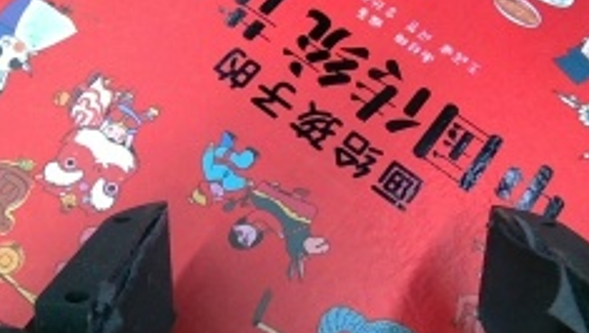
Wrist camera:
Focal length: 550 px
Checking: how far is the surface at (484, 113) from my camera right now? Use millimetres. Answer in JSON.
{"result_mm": 130}

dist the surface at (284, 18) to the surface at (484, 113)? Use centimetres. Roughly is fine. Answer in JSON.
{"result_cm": 5}

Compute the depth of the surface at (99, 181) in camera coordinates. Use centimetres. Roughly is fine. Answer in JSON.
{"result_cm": 11}

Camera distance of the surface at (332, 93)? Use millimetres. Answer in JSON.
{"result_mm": 127}

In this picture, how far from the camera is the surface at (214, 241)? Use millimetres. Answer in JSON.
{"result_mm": 110}

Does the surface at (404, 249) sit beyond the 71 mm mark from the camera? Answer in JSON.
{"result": true}

